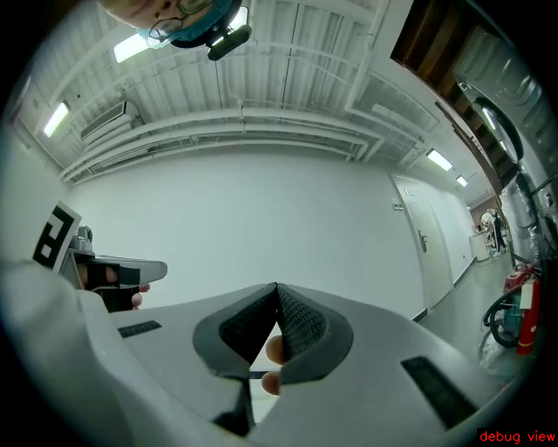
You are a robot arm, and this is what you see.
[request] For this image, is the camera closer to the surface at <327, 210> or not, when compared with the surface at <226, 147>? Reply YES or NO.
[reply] YES
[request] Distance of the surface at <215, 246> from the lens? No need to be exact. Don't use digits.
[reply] one thousand millimetres
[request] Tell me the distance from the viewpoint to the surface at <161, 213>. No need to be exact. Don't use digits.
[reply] one thousand fifty-four millimetres
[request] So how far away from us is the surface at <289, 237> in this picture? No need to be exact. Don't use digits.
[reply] one thousand eighty-eight millimetres
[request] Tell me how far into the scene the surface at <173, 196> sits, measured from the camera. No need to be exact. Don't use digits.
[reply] one thousand one hundred thirty-five millimetres
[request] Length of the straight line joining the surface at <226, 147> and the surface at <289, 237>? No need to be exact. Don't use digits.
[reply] one thousand three hundred forty-eight millimetres
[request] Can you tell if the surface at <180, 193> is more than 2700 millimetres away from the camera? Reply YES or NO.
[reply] NO
